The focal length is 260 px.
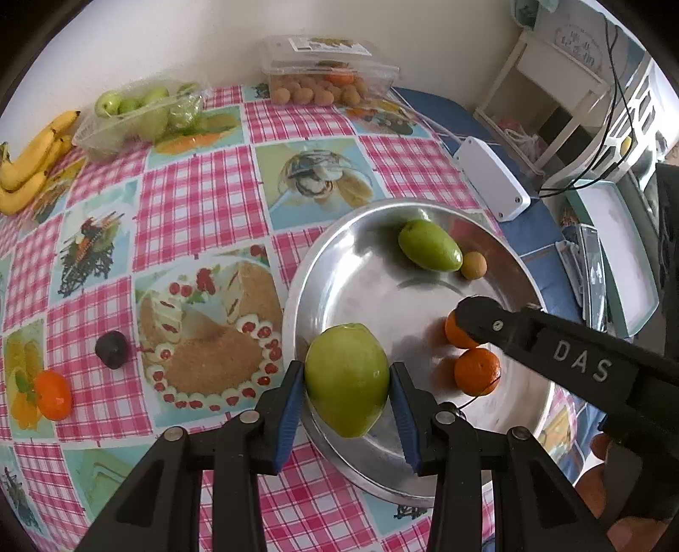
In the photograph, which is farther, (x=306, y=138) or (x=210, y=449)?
(x=306, y=138)

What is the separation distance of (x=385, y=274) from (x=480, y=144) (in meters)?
0.23

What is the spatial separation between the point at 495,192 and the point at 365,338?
269 mm

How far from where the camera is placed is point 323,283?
0.565ft

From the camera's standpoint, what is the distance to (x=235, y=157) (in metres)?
0.22

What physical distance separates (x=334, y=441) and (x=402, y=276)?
0.13 m

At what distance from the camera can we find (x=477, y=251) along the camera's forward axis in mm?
218

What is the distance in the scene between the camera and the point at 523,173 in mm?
352

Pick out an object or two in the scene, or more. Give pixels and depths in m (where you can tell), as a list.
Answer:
- orange (53, 395)
- green mango (346, 378): 0.100 m
- white box (495, 185): 0.254 m
- round metal tray (335, 255): 0.176 m
- dark plum (111, 349)

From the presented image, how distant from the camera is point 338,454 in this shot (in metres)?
0.12

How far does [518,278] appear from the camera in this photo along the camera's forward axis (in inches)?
8.08

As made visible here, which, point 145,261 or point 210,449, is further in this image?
point 145,261

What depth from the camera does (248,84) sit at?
0.925 feet

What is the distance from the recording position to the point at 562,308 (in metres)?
0.25

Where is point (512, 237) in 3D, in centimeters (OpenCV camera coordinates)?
(20.6, -7.5, 26.5)

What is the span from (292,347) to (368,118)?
0.31 meters

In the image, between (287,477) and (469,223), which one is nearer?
(287,477)

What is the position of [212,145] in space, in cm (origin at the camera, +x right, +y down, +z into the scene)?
(-14.0, -16.3, 21.6)
